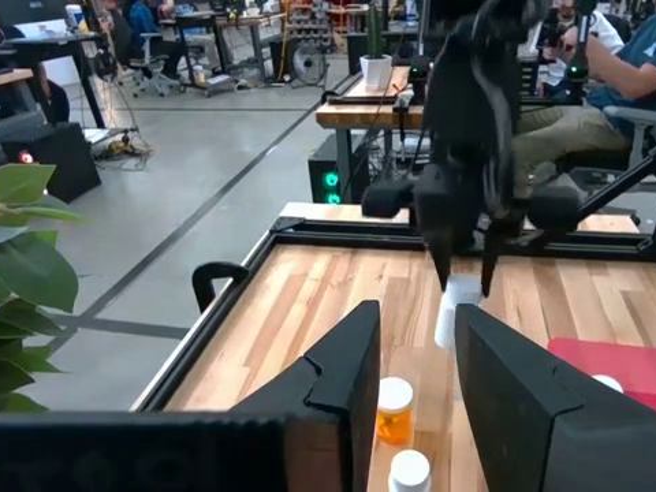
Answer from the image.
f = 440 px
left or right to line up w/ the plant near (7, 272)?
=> left
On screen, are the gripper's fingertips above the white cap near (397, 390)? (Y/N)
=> Y
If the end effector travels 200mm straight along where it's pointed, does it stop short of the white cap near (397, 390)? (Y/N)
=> Y
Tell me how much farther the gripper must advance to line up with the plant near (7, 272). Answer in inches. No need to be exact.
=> 2
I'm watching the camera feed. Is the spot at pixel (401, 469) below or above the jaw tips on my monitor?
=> below
